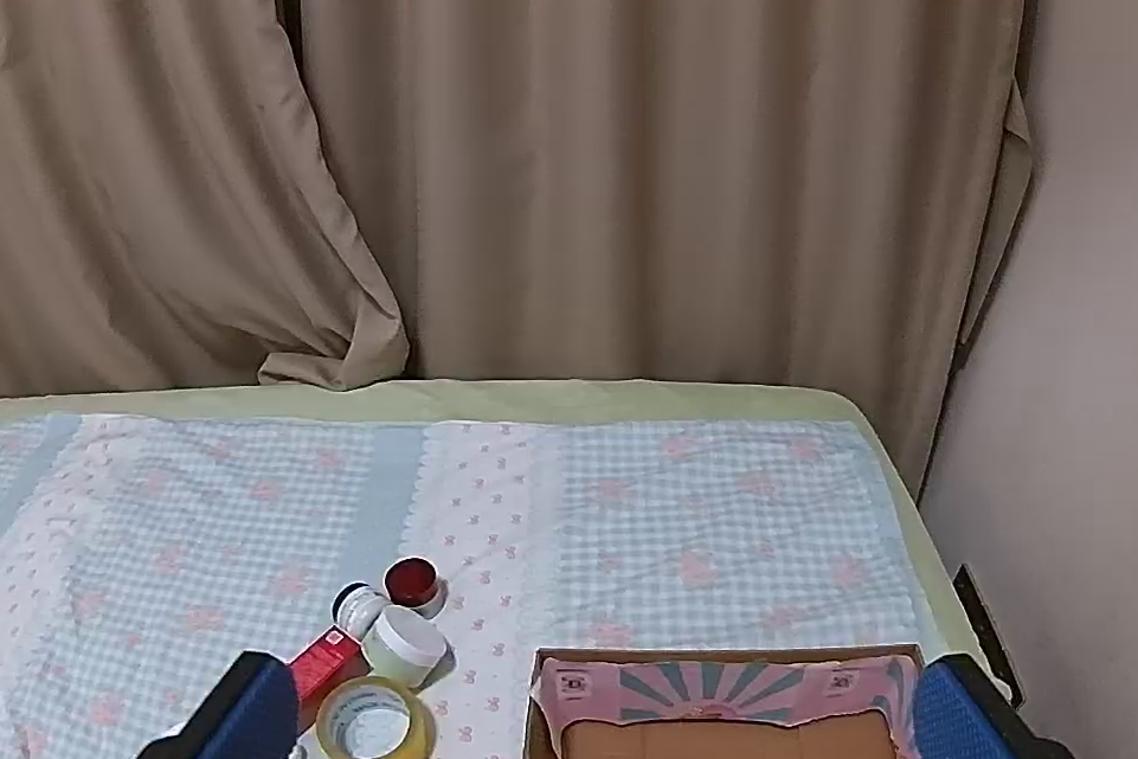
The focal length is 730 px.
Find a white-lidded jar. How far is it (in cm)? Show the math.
Position in the image: (400, 642)
Opposite edges: (370, 625), (434, 668)
Apparent span = sqrt((434 - 370)**2 + (668 - 625)**2) = 77 px
Real span ~ 6.8 cm
Distance = focal length * real span / apparent span = 730 * 6.8 / 77 = 64.5 cm
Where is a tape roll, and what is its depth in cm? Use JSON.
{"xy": [348, 712], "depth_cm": 59.7}
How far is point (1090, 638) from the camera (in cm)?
66.1
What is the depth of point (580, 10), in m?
0.752
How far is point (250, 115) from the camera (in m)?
0.775
